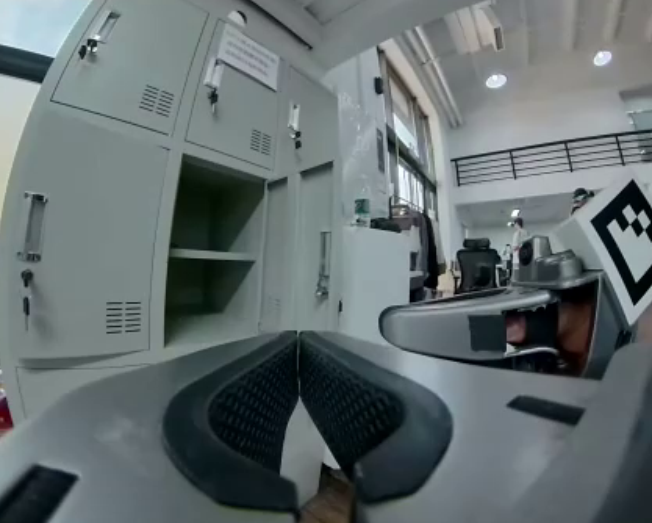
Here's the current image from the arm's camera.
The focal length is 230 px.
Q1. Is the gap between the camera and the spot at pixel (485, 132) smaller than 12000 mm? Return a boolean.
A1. True

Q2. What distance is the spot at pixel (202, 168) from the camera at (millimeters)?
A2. 487 mm

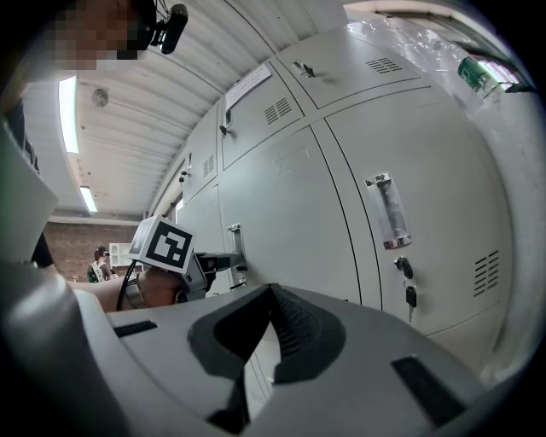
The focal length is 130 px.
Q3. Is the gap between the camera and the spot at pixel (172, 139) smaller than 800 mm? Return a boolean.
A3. False

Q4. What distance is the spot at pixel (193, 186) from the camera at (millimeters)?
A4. 465 mm

